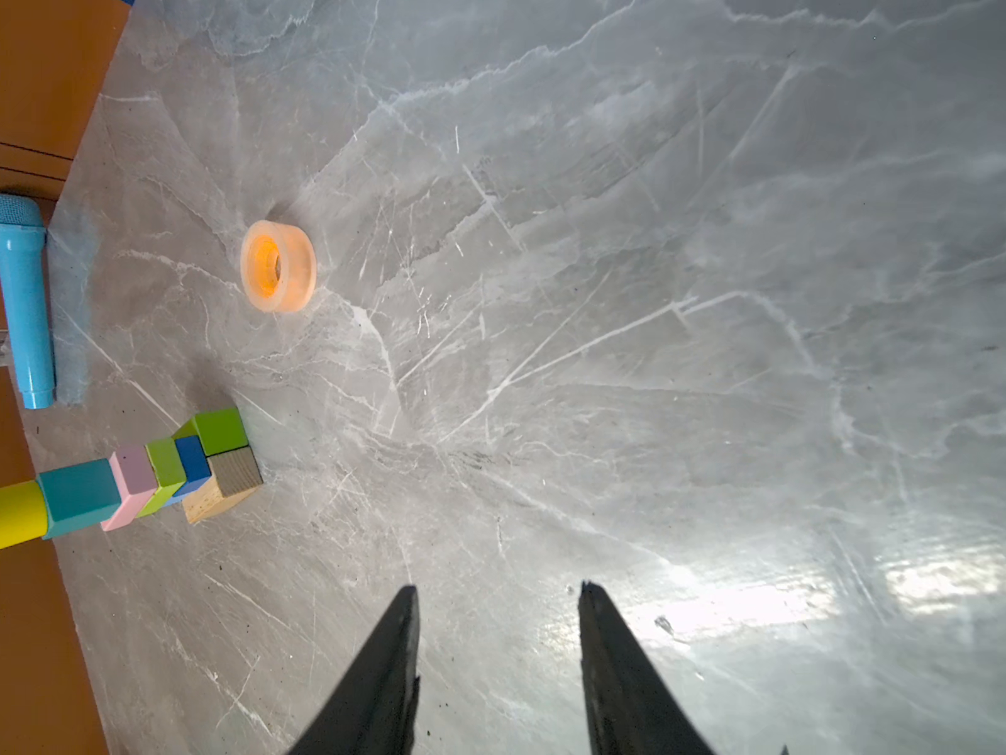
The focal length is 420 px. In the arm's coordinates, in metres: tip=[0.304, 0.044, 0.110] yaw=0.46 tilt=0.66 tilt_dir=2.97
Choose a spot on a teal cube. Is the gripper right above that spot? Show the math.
Teal cube: pixel (79, 496)
Spot straight below the gripper: (619, 474)
Offset right in the image ~ -0.287 m
Offset up in the image ~ -0.035 m
Image right, in the arm's axes = (cos(yaw), sin(yaw)) = (cos(0.46), sin(0.46)) = (0.896, 0.444)
Image up, in the arm's axes = (-sin(yaw), cos(yaw)) = (-0.444, 0.896)
Move = offset right * image right + offset up * image up = -0.287 * (0.896, 0.444) + (-0.035) * (-0.444, 0.896) = (-0.242, -0.159) m
New position = tip + move = (0.304, 0.044) + (-0.242, -0.159) = (0.062, -0.115) m
Distance to move = sqrt((-0.242)**2 + (-0.159)**2) = 0.290 m
Lined up (within 0.02 m)? 0.290 >= 0.02, so no
